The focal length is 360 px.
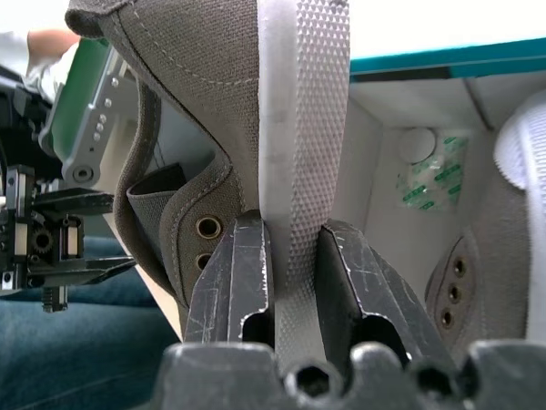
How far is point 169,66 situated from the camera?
3.76 inches

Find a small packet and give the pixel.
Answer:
(427, 169)

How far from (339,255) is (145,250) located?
10.1 centimetres

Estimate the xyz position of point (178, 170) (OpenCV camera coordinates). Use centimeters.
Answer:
(-3.4, -1.2, 13.0)

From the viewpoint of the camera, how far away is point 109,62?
386 mm

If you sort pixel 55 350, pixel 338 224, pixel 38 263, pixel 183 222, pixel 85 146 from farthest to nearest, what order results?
1. pixel 55 350
2. pixel 85 146
3. pixel 38 263
4. pixel 183 222
5. pixel 338 224

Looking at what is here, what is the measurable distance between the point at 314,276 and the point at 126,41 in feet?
0.278

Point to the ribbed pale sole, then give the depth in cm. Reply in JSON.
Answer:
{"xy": [302, 127], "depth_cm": 7.8}

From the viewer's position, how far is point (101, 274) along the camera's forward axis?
212 millimetres

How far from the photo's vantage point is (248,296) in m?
0.061

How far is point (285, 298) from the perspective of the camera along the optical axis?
9.0 centimetres

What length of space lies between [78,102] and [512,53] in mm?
418

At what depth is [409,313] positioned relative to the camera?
0.062 meters

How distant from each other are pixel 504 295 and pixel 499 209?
2.9 centimetres

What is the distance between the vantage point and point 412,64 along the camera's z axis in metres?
0.144

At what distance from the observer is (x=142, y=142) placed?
0.128 m

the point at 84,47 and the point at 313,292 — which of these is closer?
the point at 313,292

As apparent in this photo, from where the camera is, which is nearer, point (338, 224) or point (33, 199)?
point (338, 224)

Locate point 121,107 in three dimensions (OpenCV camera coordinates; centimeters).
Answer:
(-17.8, -11.4, 41.6)
